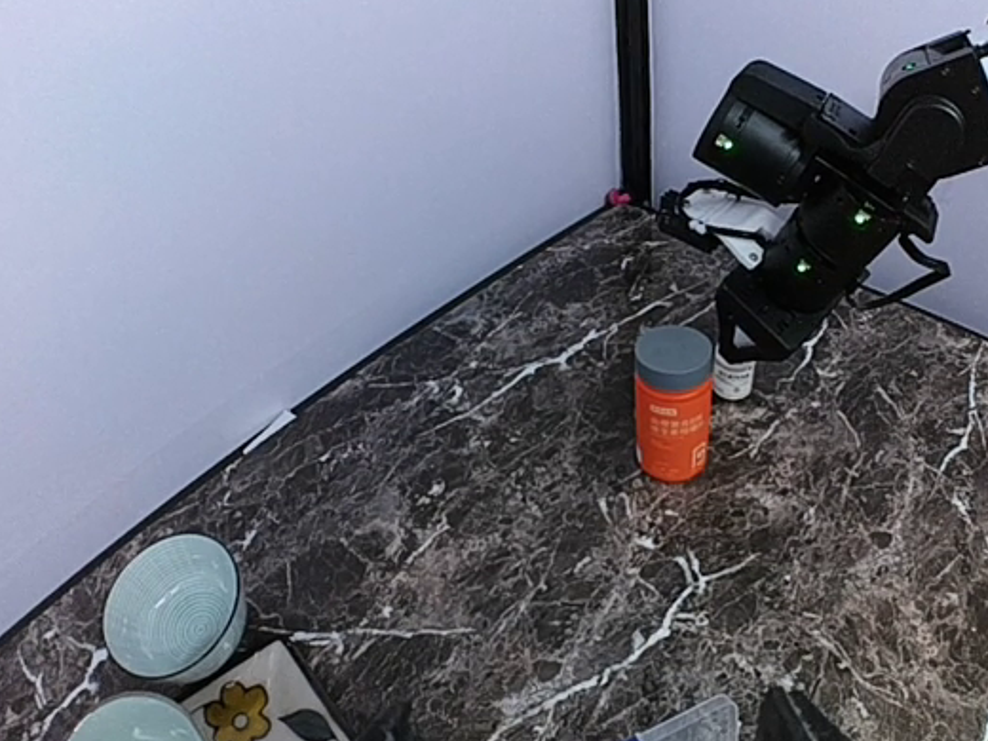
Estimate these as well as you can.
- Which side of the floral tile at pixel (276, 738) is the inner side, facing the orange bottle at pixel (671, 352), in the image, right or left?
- Right
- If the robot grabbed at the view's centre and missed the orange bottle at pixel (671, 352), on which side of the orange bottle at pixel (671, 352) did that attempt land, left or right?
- Left
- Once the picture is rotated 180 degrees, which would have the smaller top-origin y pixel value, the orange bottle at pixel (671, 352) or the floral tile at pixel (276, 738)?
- The floral tile
